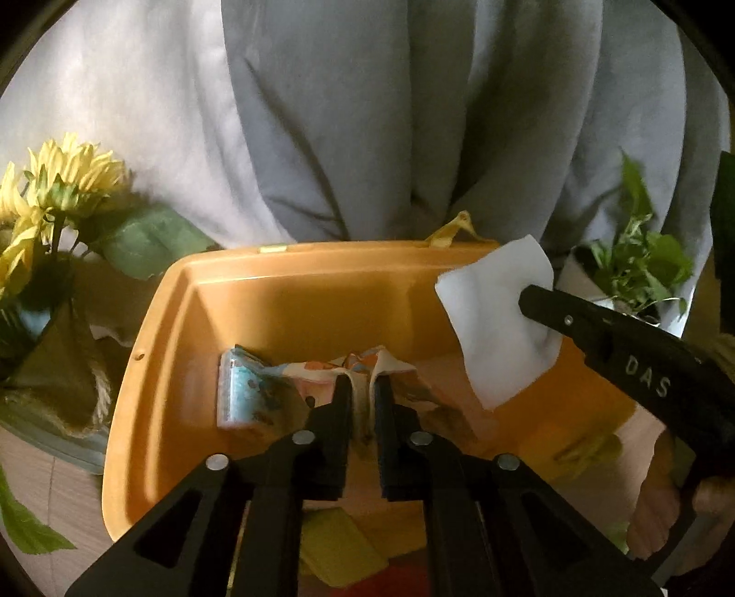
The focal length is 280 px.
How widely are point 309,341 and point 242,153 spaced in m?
0.194

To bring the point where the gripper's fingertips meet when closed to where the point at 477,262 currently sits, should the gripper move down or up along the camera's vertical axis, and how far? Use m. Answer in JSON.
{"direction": "up", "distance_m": 0.063}

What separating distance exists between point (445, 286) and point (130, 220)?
22.8 cm

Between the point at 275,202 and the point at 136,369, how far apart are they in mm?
232

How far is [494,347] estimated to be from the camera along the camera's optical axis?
5.94 inches

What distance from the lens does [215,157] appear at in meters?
0.183

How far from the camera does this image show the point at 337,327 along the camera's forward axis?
0.236 m

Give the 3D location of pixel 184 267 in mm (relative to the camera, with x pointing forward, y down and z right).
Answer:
(168, -32, -126)

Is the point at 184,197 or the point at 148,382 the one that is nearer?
the point at 148,382

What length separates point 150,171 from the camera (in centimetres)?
15.1

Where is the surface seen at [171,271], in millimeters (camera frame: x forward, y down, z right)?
(162, -28, -134)

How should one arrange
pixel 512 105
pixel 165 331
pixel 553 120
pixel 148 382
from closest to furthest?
pixel 148 382 → pixel 165 331 → pixel 553 120 → pixel 512 105

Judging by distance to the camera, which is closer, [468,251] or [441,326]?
[468,251]

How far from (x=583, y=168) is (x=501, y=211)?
6.48 inches

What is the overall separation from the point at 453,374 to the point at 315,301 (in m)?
0.167

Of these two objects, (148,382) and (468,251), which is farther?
(468,251)

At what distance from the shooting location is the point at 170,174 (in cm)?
16.0

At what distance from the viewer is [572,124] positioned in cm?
15.4

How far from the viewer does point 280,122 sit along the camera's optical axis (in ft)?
0.673

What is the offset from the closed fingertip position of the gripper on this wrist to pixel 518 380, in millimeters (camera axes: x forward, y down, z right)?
(18, 6, 93)

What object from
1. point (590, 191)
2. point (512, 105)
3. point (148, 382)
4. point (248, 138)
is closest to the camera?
point (148, 382)

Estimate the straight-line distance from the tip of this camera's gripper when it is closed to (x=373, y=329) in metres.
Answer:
0.119

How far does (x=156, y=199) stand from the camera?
172 millimetres

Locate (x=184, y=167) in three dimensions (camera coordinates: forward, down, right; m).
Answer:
(0.163, -0.110, -0.138)

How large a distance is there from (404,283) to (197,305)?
0.159 meters

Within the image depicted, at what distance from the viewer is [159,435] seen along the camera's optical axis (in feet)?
0.312

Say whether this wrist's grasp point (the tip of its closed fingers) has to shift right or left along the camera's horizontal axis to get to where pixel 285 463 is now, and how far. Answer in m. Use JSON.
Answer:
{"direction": "left", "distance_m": 0.021}
